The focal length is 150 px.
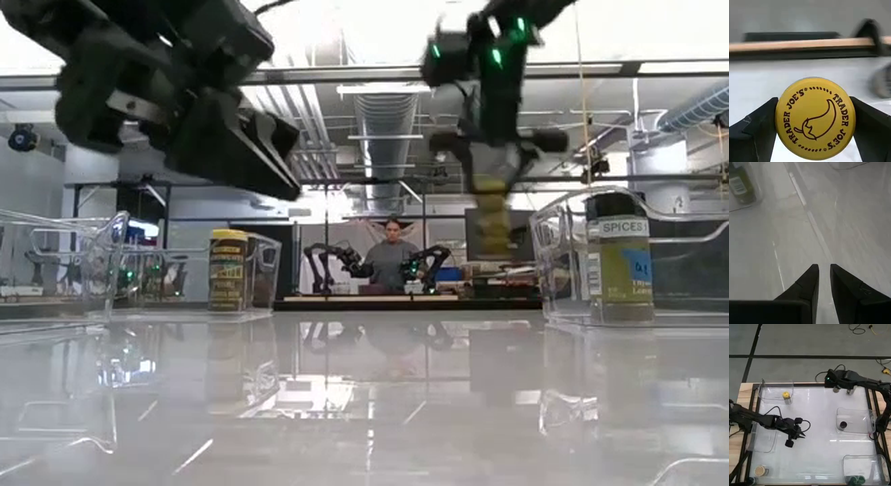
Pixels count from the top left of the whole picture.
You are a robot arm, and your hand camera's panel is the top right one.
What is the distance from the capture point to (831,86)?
87mm

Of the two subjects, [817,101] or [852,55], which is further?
[852,55]

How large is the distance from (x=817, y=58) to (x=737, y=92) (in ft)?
0.566

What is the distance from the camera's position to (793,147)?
0.276 feet

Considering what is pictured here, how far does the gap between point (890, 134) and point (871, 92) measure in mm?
242

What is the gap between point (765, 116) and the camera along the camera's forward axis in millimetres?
73

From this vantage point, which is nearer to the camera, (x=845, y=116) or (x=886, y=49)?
(x=845, y=116)

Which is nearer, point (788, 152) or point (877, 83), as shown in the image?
point (877, 83)

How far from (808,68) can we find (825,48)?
0.166 ft

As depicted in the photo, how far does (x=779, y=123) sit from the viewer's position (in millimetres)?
85

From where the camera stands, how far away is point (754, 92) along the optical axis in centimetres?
28.5

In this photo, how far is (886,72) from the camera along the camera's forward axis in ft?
0.701

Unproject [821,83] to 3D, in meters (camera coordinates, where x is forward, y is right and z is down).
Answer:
(0.087, 0.007, 0.001)

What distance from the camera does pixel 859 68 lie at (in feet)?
0.983

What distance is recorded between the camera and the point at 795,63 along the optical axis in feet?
0.981

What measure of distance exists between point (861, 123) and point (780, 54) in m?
0.236

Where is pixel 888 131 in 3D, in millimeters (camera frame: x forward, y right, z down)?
(63, 33, 21)
